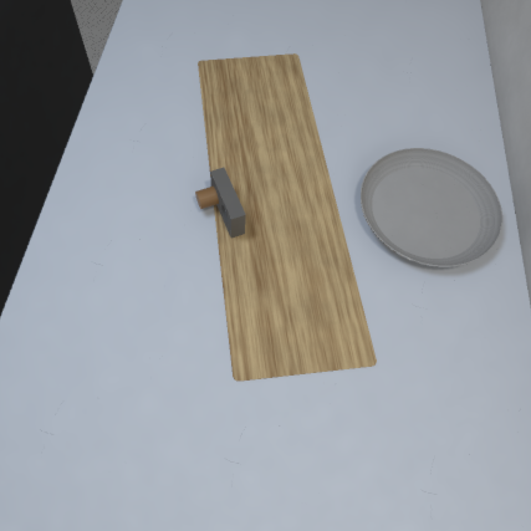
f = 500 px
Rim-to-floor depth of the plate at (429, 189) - 1.0 inches
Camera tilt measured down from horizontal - 64 degrees
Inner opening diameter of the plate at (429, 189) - 9.1 inches
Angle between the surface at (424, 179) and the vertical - 90 degrees
